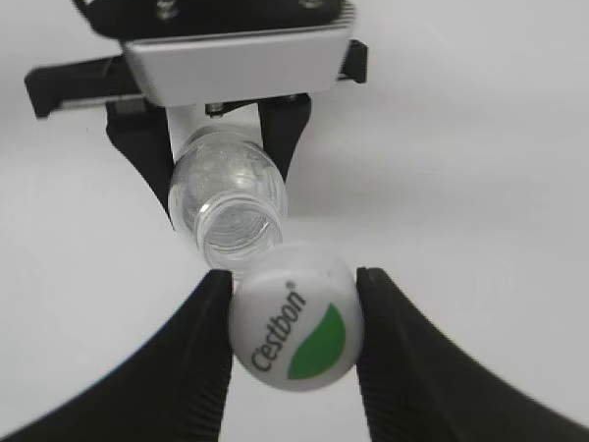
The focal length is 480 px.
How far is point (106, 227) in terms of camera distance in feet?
1.042

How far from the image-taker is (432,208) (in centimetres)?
36.4

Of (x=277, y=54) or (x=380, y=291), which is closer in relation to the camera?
(x=380, y=291)

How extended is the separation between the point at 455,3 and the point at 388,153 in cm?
11.6

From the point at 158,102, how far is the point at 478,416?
0.126 metres

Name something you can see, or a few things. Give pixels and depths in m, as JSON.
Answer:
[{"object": "white cap", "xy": [295, 325], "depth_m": 0.106}]

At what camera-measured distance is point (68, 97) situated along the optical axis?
208 mm

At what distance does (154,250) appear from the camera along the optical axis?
32.7cm

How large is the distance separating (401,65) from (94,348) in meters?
0.288

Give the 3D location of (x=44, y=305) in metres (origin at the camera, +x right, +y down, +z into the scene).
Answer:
(-0.161, 0.055, 0.318)

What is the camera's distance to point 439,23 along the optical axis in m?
0.340

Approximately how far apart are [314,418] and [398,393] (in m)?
0.318

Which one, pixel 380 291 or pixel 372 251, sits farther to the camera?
pixel 372 251

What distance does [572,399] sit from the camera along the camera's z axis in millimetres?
423

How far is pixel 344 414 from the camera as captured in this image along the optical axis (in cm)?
37.9

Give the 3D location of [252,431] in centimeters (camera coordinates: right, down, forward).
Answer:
(-3.1, 15.6, 36.5)

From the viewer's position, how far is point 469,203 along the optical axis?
0.370m

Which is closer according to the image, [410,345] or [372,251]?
[410,345]
